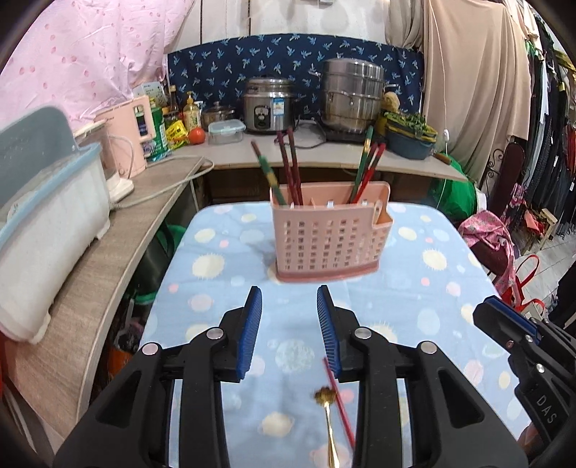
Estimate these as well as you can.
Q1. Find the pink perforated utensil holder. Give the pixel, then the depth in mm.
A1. (324, 238), 307 mm

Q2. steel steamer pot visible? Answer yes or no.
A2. yes

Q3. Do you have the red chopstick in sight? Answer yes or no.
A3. yes

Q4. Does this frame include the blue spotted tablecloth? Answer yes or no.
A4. yes

